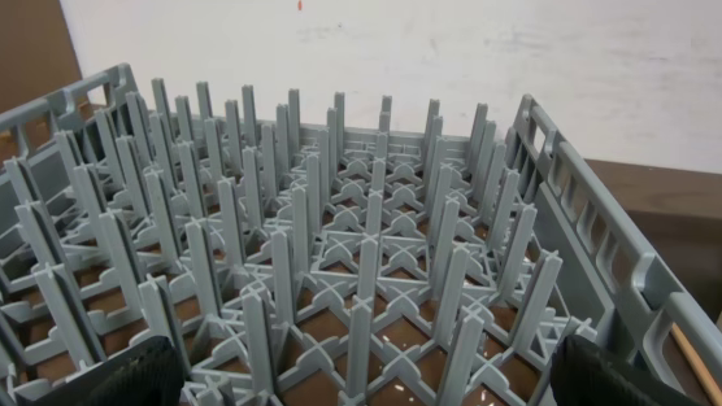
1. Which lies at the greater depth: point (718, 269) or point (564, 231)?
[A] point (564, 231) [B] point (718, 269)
B
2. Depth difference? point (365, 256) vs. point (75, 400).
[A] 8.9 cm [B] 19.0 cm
B
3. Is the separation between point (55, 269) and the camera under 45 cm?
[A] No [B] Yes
B
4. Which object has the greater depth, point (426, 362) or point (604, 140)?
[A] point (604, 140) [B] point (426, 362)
A
